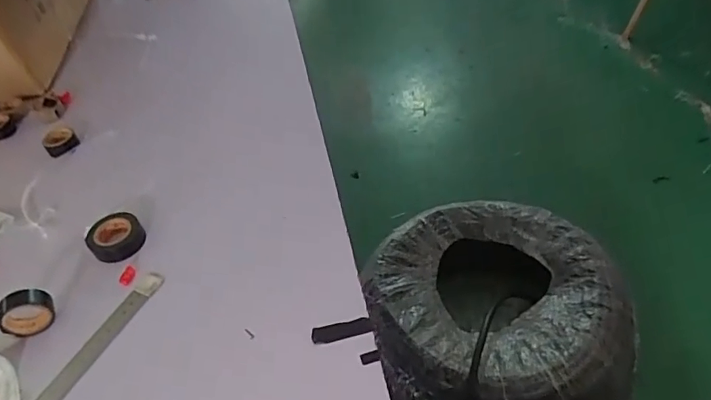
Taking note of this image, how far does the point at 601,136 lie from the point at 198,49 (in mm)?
1398

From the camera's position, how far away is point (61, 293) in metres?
0.488

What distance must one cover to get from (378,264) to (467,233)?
22.4 cm

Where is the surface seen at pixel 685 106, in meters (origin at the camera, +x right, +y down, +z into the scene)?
(1.134, -0.320, 1.730)

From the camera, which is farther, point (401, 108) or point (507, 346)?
point (401, 108)

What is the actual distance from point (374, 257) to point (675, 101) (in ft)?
4.299

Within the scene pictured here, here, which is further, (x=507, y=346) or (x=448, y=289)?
(x=448, y=289)

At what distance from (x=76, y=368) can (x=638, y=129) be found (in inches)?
73.71

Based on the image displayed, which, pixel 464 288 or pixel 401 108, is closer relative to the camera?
pixel 464 288

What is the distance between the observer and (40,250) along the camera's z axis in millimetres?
510

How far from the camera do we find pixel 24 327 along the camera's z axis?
0.446m

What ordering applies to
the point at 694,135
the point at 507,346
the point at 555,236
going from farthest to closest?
the point at 694,135
the point at 555,236
the point at 507,346

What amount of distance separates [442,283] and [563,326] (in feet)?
1.003

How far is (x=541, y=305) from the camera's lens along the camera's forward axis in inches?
40.05

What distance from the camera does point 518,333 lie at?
3.187ft

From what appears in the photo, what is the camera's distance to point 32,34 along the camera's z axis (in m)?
0.747

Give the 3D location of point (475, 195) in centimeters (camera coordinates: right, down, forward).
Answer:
(44.4, -1.6, 187.2)

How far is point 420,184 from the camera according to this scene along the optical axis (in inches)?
70.61

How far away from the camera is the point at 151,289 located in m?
0.470

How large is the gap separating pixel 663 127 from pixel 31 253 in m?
1.916

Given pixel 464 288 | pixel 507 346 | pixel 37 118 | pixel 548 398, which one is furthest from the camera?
pixel 464 288

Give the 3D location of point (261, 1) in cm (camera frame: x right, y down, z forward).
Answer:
(-22.8, -47.8, 121.5)

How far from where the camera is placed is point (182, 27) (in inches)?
44.53
